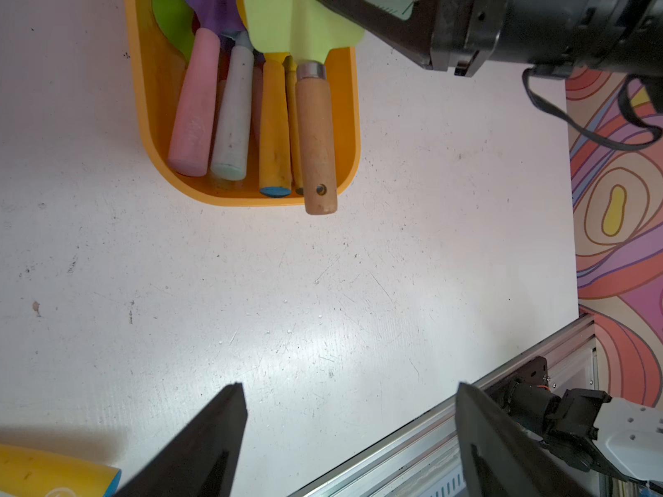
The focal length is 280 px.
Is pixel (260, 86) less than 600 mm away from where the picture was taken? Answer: Yep
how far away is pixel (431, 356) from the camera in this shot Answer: Roughly 380 mm
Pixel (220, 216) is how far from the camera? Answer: Roughly 264 mm
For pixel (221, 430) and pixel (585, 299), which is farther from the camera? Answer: Pixel (585, 299)
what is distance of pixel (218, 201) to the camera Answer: Roughly 202 mm
